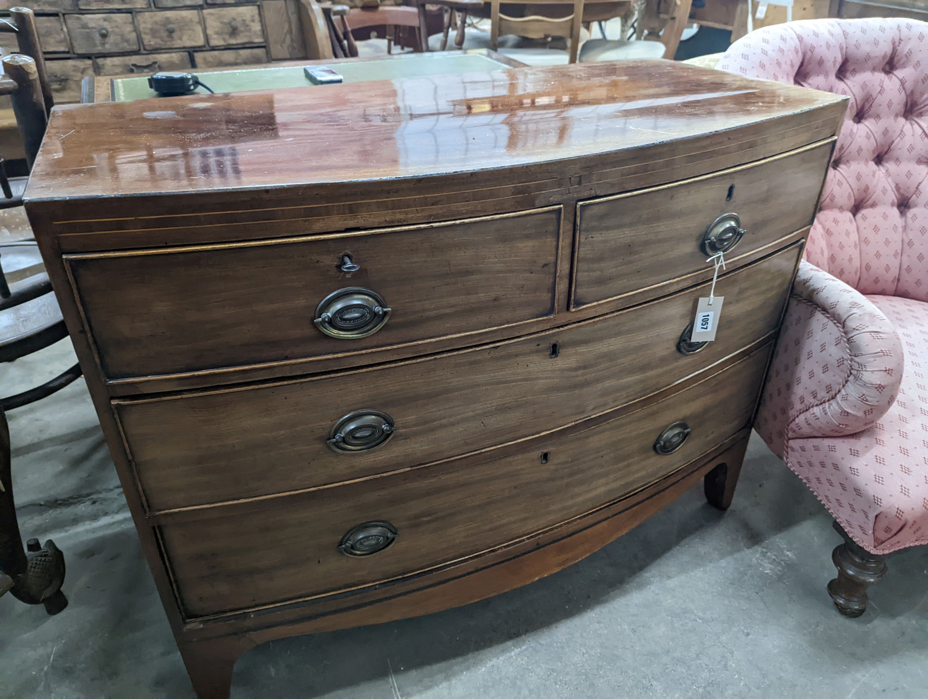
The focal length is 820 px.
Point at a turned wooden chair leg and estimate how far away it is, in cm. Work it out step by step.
Pixel: (854, 575)
Edge pixels: (851, 615), (856, 541)
Size in pixels = sqrt((856 - 851)^2 + (615 - 541)^2) = 74 px
Real size ≈ 13.8 cm
Distance from the camera = focal length * real size / size in pixels = 820 * 13.8 / 74 = 152.9 cm
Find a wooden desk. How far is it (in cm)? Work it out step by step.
Pixel: (300, 79)
Edge pixels: (84, 90), (522, 64)
Size in pixels = sqrt((522 - 84)^2 + (90 - 64)^2) = 439 px
Real size ≈ 97.9 cm
Distance from the camera = focal length * real size / size in pixels = 820 * 97.9 / 439 = 182.9 cm
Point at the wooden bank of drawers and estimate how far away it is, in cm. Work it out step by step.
Pixel: (422, 271)
Edge pixels: (94, 327), (812, 204)
Size in pixels = sqrt((812 - 94)^2 + (327 - 204)^2) = 728 px
Real size ≈ 94.7 cm
Distance from the camera = focal length * real size / size in pixels = 820 * 94.7 / 728 = 106.7 cm
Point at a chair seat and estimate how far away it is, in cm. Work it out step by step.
Pixel: (619, 50)
Edge pixels: (580, 51), (663, 48)
Size in pixels = sqrt((663 - 580)^2 + (51 - 48)^2) = 83 px
Real size ≈ 33.2 cm
Distance from the camera = focal length * real size / size in pixels = 820 * 33.2 / 83 = 328.0 cm
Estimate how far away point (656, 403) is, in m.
1.39
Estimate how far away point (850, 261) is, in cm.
173.1
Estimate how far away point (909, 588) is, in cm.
162.3
